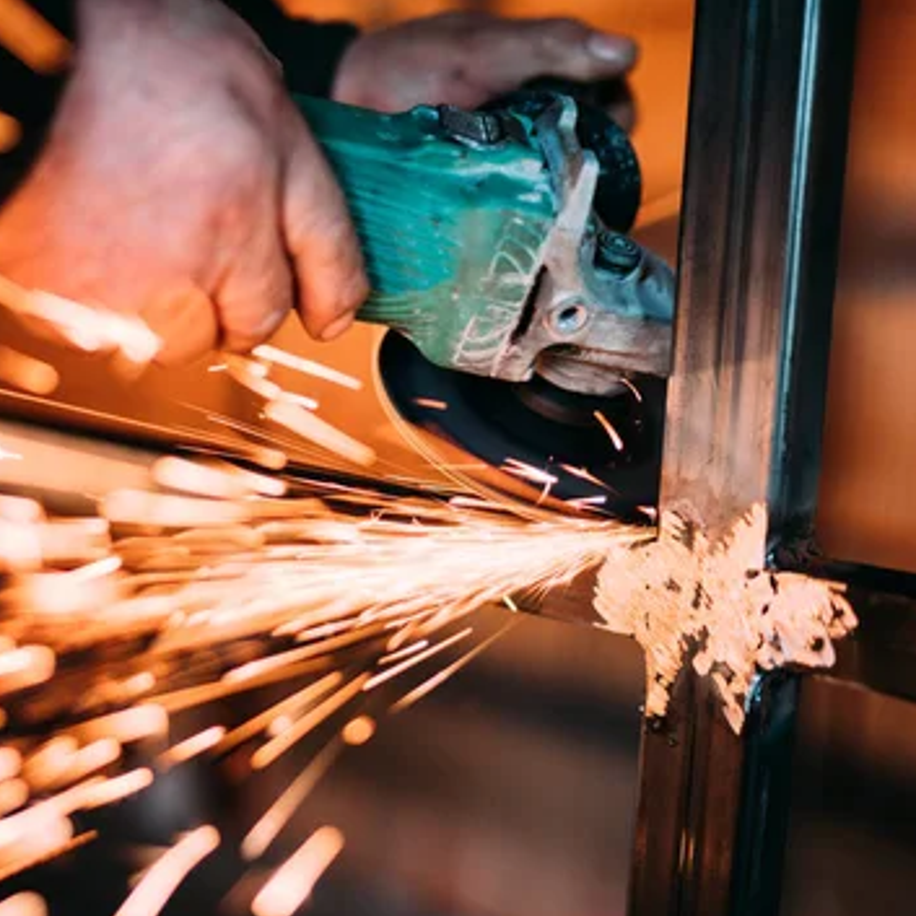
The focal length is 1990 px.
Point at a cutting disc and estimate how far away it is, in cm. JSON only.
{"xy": [533, 434], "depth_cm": 75.9}
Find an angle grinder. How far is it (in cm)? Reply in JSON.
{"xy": [512, 289], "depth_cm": 68.2}
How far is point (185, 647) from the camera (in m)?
0.995
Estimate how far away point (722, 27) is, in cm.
61.4
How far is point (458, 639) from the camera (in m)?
0.906
